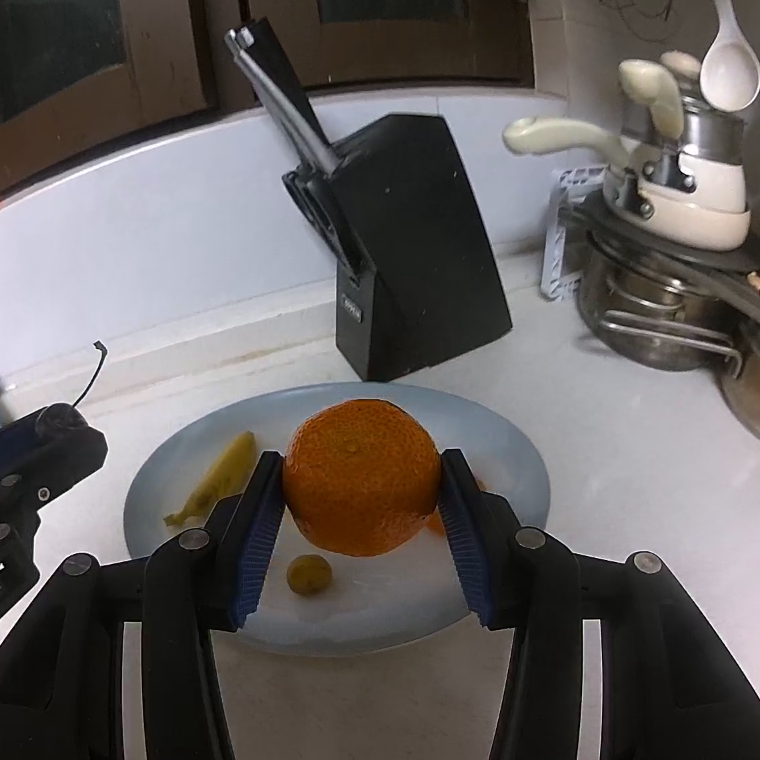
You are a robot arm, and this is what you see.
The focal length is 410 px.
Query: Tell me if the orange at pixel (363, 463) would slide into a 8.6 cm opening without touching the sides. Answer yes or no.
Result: yes
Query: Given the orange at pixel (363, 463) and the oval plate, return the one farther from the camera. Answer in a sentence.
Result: It would be the oval plate.
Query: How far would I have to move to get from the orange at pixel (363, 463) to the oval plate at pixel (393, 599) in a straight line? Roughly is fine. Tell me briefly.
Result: Close to 17 cm.
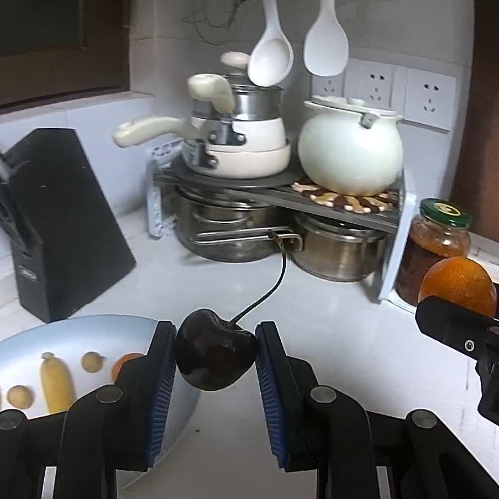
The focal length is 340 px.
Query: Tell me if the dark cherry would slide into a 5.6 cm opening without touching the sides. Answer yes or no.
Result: yes
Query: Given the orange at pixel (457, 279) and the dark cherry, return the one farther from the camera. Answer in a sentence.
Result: It would be the orange.
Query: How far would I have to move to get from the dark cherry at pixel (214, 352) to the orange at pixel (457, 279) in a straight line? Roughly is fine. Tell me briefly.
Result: Close to 12 cm.
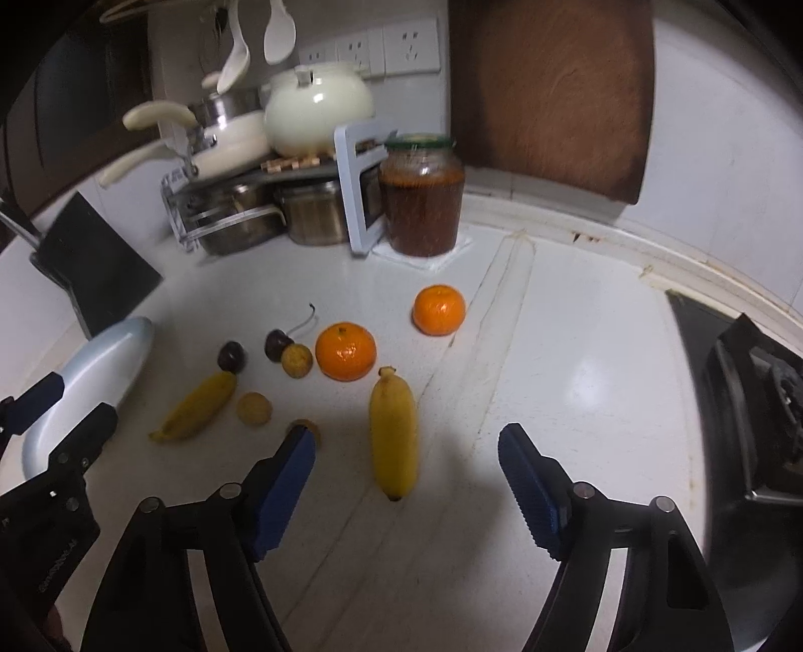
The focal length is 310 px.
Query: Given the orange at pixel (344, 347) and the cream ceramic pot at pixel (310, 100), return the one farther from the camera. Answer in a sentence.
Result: It would be the cream ceramic pot.
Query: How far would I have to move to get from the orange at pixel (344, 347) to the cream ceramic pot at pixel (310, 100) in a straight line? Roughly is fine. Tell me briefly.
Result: Close to 31 cm.
